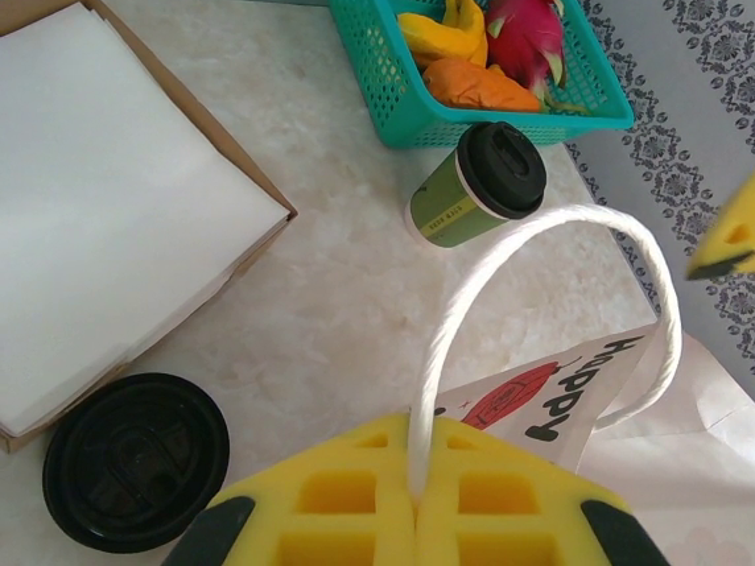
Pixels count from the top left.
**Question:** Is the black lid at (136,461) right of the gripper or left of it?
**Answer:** Compared with the jaws, the black lid at (136,461) is off to the left.

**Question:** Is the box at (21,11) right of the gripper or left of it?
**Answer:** Compared with the jaws, the box at (21,11) is off to the left.

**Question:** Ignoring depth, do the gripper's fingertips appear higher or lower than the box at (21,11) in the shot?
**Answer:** The gripper's fingertips are lower in the shot.

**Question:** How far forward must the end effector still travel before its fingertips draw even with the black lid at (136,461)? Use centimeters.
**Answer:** Projected onto the approach axis, the distance from the fingertips to the black lid at (136,461) comes to 13.7cm.

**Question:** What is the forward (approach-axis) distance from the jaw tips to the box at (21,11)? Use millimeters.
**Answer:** The fingertips would draw even with the box at (21,11) after a forward move of 286mm.

